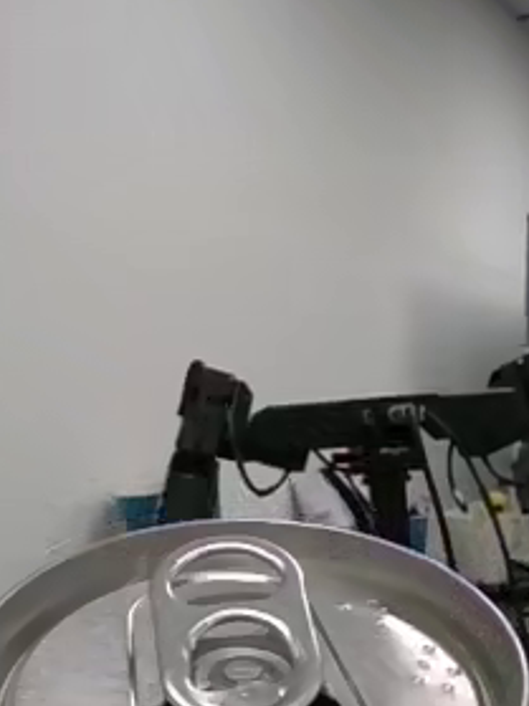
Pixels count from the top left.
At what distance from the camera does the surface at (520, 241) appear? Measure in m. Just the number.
4.12
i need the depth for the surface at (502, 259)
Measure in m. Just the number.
3.94
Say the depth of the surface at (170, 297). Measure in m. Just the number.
2.15
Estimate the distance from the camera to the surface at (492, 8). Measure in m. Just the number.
3.93
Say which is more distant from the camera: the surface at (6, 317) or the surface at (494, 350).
surface at (494, 350)
